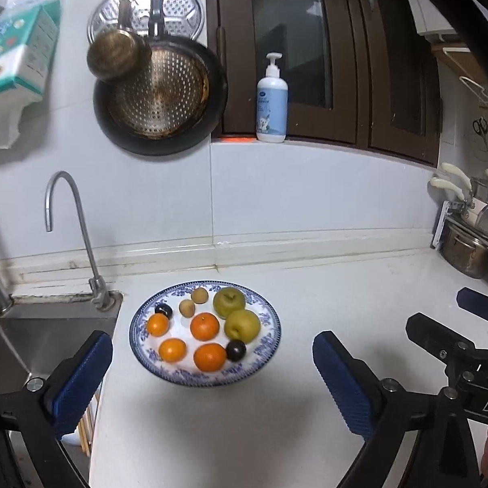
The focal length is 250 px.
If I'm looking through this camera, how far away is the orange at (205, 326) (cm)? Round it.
That's 33cm.
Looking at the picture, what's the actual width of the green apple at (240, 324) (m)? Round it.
0.05m, roughly.
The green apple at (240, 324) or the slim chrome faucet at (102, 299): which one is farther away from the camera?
Farther: the slim chrome faucet
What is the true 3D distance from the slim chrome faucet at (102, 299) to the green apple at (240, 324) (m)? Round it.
They're about 0.25m apart.
